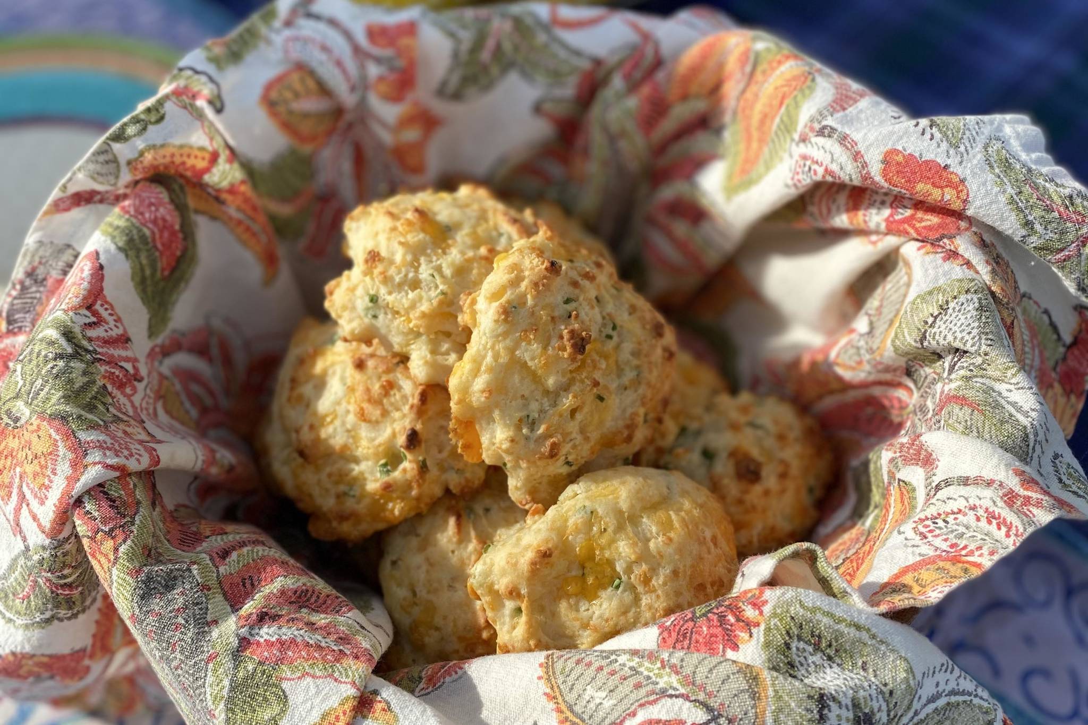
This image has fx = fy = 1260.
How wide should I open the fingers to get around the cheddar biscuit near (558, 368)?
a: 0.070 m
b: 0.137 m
a
